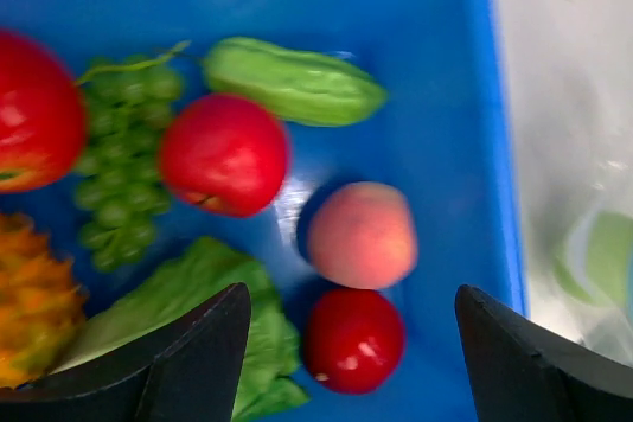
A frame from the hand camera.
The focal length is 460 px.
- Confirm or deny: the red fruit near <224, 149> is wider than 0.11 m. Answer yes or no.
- No.
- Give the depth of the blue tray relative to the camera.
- Roughly 0.297 m.
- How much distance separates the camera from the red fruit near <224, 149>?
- Roughly 0.266 m.
